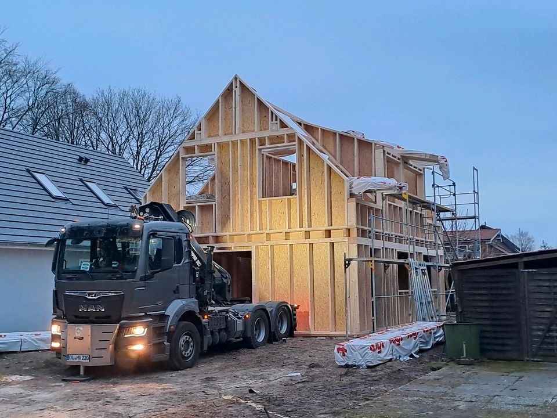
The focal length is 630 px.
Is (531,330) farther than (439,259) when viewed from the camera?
No

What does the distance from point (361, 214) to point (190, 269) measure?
633 centimetres

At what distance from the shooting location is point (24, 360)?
14.4 m

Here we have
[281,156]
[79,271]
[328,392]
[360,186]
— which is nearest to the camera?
[328,392]

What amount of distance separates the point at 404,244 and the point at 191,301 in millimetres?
9349

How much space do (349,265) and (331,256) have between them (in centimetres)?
86

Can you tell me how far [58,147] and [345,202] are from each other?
11823 mm

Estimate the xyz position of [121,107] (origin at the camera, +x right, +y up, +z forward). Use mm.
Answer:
(-10470, 6793, 42344)

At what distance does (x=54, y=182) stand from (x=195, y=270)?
918cm

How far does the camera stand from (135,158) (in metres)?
41.6

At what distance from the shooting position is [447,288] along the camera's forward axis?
86.1ft

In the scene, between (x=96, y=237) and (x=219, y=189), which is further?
(x=219, y=189)

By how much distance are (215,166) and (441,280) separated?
376 inches

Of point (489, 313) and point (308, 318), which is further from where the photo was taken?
point (308, 318)

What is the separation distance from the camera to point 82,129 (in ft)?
132

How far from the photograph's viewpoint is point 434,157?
19.9 meters

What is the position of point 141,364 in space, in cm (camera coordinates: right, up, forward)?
(-293, -333, 1357)

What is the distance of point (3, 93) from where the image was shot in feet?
116

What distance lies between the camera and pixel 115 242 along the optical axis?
486 inches

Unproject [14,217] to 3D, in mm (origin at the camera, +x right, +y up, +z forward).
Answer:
(-7306, -233, 17547)

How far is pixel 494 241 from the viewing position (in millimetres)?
41656

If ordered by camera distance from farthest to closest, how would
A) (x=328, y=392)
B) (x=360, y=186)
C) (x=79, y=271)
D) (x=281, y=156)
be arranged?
(x=281, y=156)
(x=360, y=186)
(x=79, y=271)
(x=328, y=392)

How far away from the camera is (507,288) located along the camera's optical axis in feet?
43.0
